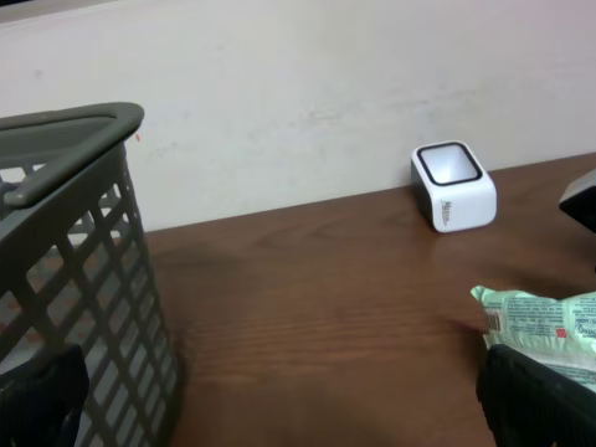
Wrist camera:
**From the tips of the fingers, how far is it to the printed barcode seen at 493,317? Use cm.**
26.2

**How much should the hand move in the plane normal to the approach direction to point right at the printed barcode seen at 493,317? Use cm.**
right: 16.0, down: 12.2

